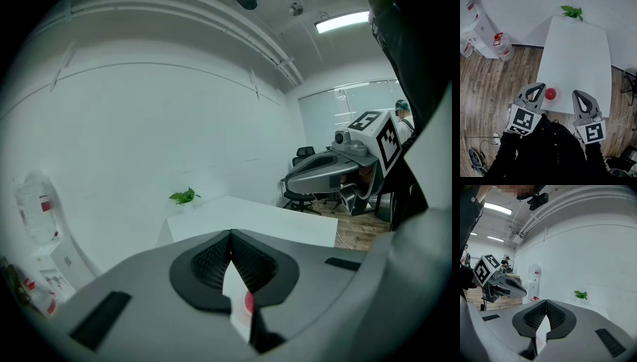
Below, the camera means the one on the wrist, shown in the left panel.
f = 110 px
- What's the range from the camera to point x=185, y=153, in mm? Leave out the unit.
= 852
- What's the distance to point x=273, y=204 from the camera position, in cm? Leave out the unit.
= 172.5
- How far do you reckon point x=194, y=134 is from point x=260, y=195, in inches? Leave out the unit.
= 45.3
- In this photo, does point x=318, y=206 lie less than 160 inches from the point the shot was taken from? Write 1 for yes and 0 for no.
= 1
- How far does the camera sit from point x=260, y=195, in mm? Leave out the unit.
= 1472
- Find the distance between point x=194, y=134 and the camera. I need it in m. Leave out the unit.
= 0.891
